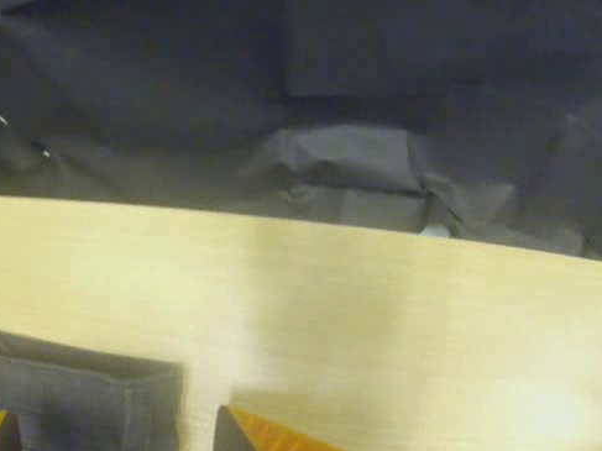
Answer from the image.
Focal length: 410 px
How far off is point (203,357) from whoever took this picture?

Maybe 15.7 cm.

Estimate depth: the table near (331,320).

The table near (331,320) sits about 17.1 cm away.

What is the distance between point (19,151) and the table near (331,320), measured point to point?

~79.2 cm

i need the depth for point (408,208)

84.6 cm from the camera.

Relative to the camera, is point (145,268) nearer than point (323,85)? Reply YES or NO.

YES.

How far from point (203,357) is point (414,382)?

About 9.8 cm.

